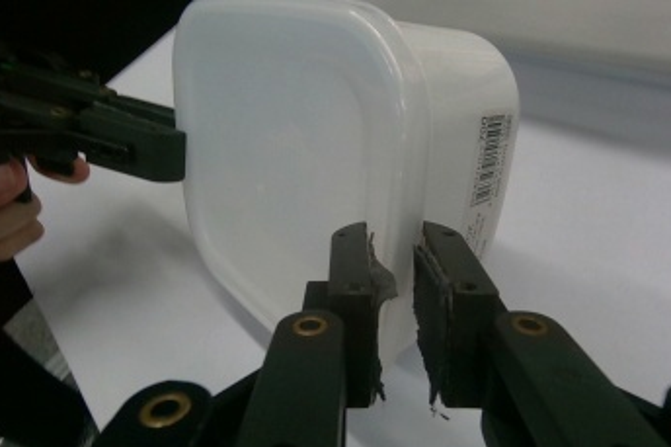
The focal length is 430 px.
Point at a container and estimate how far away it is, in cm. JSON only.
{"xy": [346, 108], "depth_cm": 10.2}
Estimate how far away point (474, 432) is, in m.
0.156
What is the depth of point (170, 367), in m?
0.220
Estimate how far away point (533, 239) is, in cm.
18.9
